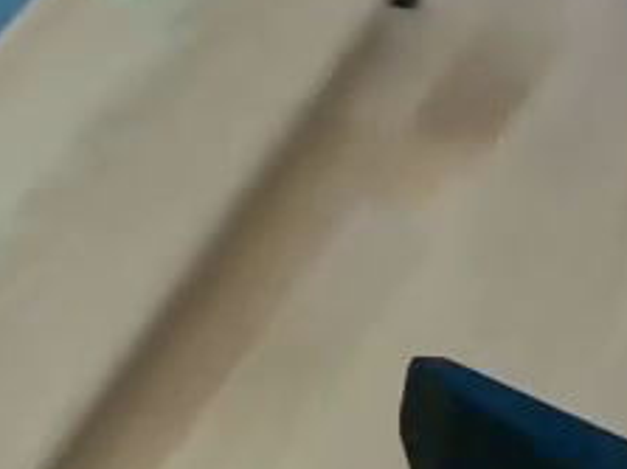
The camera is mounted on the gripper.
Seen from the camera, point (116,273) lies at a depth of 45 centimetres.
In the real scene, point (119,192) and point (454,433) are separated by 40 centimetres, point to point.
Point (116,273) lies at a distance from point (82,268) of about 2 centimetres.
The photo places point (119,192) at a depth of 48 centimetres.
